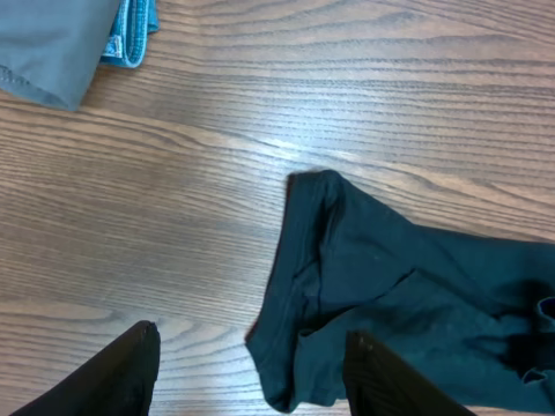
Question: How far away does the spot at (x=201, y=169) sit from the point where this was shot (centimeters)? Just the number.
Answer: 30.0

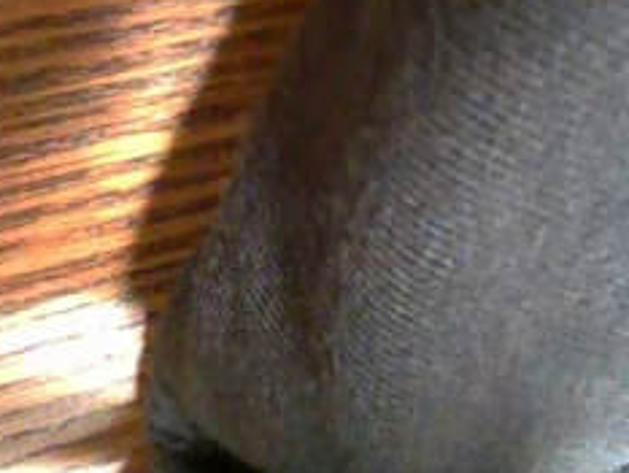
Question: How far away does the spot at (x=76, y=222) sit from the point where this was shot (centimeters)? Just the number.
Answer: 7.5

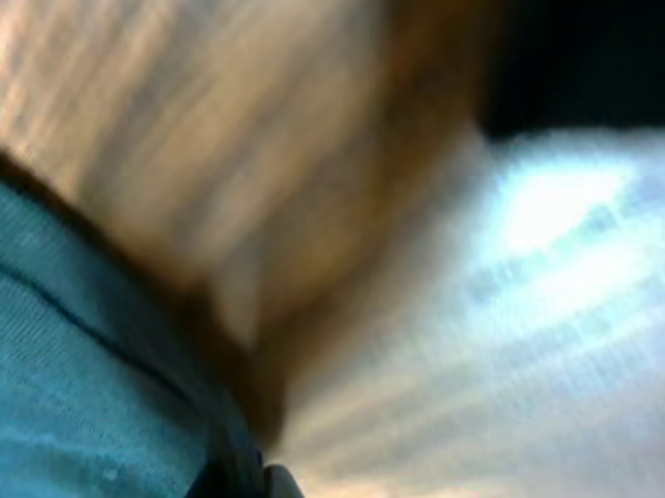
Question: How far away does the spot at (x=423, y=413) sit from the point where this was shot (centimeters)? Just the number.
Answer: 8.2

